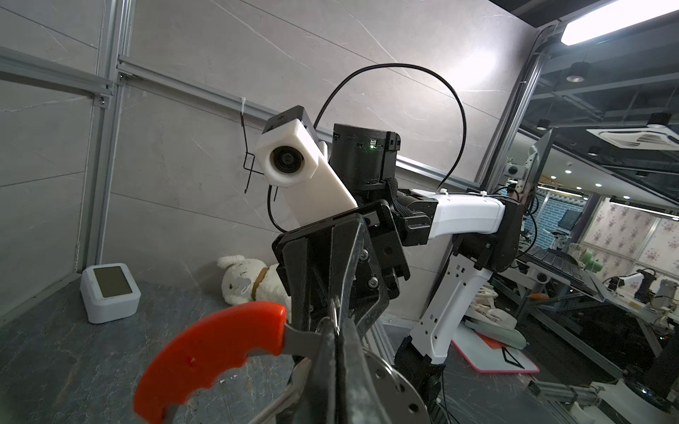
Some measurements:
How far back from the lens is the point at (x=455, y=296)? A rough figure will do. Looks like 17 inches.
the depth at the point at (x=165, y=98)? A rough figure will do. Close to 23 inches.
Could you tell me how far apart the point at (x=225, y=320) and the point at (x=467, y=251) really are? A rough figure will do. About 18 inches, straight-line.
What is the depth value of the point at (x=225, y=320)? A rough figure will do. I'd say 4 inches.
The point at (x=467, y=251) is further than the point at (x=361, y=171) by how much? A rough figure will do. Roughly 8 inches farther from the camera.
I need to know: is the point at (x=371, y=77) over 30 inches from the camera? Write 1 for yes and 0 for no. 0
